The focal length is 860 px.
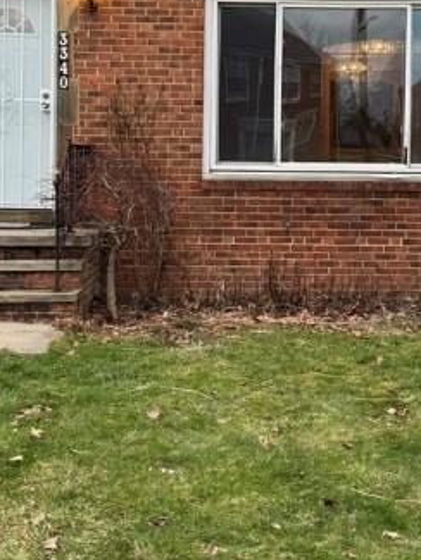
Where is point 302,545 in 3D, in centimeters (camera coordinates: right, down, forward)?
(38, 106, 364)

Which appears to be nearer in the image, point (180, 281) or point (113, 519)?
point (113, 519)

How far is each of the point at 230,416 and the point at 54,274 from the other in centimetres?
282

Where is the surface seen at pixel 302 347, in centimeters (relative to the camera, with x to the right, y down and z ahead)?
(68, 48, 646)

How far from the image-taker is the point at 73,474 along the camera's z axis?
13.9 feet

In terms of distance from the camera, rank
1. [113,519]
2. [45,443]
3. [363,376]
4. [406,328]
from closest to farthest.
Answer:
[113,519] < [45,443] < [363,376] < [406,328]

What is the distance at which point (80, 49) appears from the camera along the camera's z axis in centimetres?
822

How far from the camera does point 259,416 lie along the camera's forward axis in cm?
500

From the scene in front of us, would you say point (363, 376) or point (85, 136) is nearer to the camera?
point (363, 376)

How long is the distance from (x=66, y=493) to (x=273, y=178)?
16.1ft

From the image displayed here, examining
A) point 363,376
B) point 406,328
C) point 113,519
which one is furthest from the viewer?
point 406,328

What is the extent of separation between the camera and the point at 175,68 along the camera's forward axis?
8212 mm

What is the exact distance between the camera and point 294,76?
8283mm

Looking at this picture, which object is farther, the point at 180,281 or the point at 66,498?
the point at 180,281

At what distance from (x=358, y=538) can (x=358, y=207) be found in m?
5.04

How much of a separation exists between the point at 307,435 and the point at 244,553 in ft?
4.19

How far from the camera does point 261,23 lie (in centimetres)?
823

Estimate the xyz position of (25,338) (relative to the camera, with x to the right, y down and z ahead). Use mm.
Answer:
(-1345, 409, 6458)

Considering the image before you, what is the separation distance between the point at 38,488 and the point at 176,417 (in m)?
1.05

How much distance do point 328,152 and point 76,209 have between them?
2.51m

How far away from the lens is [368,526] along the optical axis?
3.79 meters

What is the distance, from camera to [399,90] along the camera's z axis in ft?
27.1

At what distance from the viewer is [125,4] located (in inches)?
321
